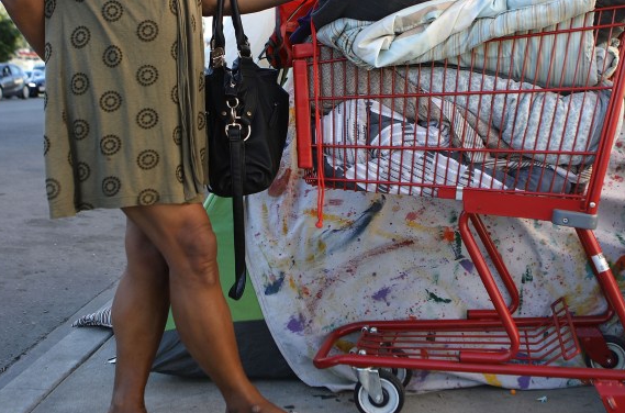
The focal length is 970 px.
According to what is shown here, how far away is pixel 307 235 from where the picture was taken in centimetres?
338

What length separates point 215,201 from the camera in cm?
372

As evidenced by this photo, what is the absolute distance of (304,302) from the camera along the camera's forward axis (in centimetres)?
337

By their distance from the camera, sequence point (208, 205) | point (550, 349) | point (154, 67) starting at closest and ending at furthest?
point (154, 67) < point (550, 349) < point (208, 205)

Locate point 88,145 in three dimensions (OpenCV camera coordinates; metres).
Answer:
(-0.60, -0.16, 2.60)

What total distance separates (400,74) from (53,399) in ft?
5.18

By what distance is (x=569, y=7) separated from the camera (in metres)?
2.65

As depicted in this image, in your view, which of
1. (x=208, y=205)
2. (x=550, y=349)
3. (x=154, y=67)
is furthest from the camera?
(x=208, y=205)

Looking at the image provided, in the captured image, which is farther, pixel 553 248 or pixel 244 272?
pixel 553 248

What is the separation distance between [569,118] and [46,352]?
2250 mm

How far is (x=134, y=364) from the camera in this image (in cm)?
287

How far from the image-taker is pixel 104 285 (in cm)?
528

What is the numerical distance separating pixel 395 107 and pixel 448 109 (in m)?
0.16

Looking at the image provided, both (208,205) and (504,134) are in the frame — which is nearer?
(504,134)

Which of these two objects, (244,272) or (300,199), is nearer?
(244,272)

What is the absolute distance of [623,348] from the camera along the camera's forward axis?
327 cm

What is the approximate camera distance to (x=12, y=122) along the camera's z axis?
1773cm

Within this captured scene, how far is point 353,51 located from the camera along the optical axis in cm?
278

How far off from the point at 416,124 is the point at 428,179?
0.17 meters

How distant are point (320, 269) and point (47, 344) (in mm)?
1353

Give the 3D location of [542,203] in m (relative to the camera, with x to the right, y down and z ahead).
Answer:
(0.65, -0.01, 2.73)

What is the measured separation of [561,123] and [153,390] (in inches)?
64.8

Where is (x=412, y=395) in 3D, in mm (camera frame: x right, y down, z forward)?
(329, 620, 3244)
